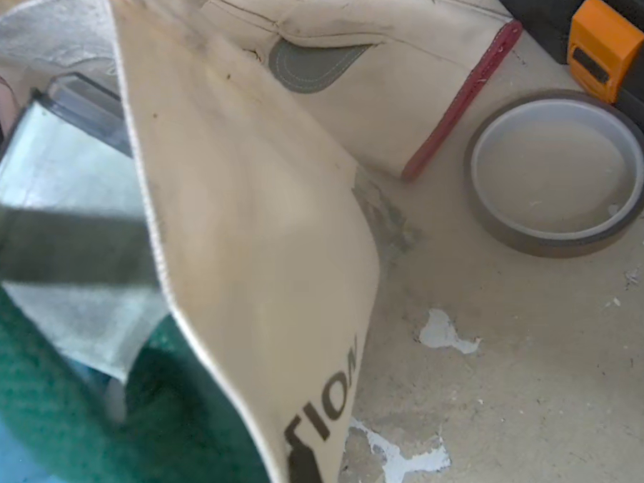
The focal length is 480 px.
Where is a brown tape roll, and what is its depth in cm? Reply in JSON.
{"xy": [557, 170], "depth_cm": 27.6}
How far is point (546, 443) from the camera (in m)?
0.228
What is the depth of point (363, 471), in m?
0.250
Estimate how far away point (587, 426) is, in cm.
22.6
